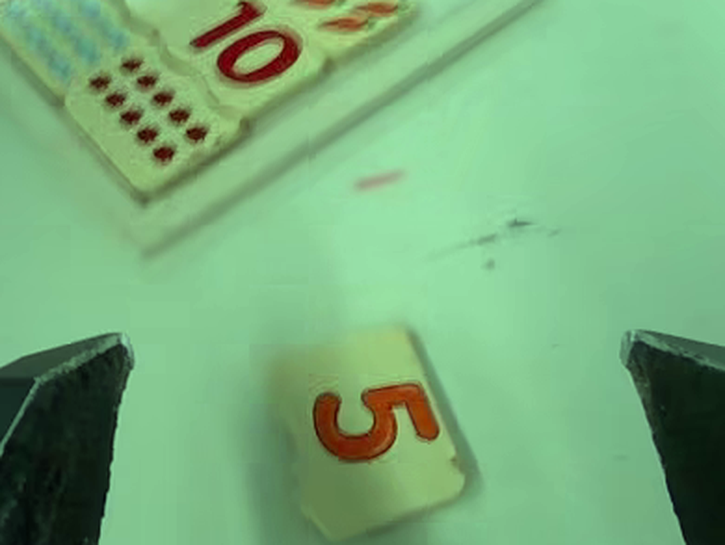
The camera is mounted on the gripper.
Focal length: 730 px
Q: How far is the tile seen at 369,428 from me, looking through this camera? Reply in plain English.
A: Roughly 5.3 inches.
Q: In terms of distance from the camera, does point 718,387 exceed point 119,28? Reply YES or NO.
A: NO.
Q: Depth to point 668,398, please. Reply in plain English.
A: Looks like 3.7 inches.
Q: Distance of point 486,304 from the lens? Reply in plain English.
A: 5.9 inches from the camera.
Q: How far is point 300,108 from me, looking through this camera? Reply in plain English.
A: 6.7 inches, roughly.
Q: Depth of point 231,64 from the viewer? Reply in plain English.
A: Depth: 6.8 inches.
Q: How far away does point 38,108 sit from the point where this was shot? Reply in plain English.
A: Estimated at 6.7 inches.
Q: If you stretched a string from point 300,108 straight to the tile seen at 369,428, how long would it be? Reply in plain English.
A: Looks like 3.0 inches.
